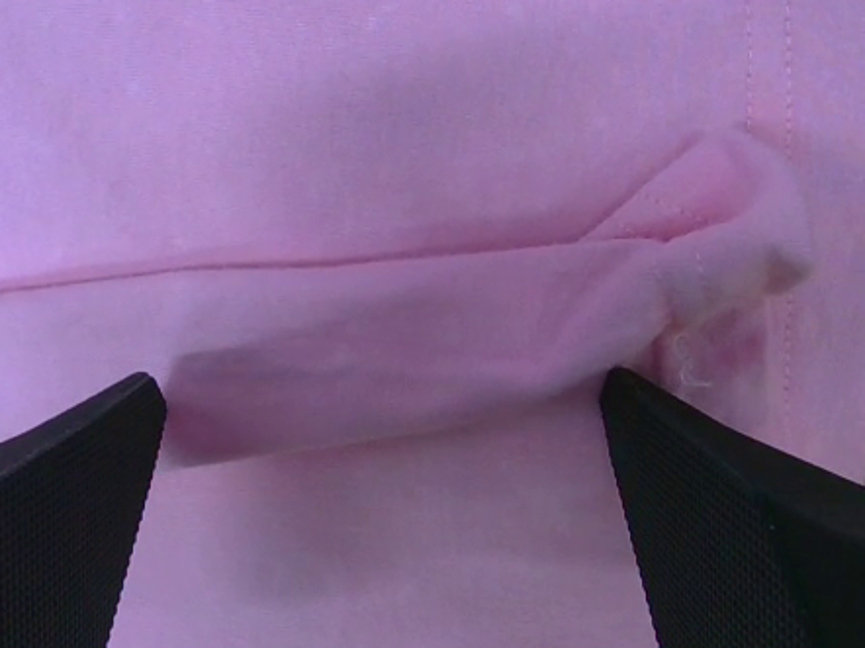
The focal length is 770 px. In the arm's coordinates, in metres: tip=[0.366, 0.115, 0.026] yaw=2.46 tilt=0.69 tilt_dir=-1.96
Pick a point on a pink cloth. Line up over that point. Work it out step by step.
Pink cloth: pixel (370, 130)
Going straight down, the gripper lands at: (385, 380)
Error right in the picture ≈ -0.003 m
Error up in the picture ≈ 0.049 m
Picture right, in the arm's axes = (cos(yaw), sin(yaw)) = (cos(2.46), sin(2.46)) = (-0.777, 0.630)
Picture up, in the arm's axes = (-sin(yaw), cos(yaw)) = (-0.630, -0.777)
Move = error right × picture right + error up × picture up = -0.003 × (-0.777, 0.630) + 0.049 × (-0.630, -0.777) = (-0.029, -0.040) m
Target = tip + move = (0.366, 0.115) + (-0.029, -0.040) = (0.337, 0.075) m
Distance to move = √((-0.029)² + (-0.040)²) = 0.049 m
Lined up before the move (within 0.02 m)? 0.049 ≥ 0.02, so no
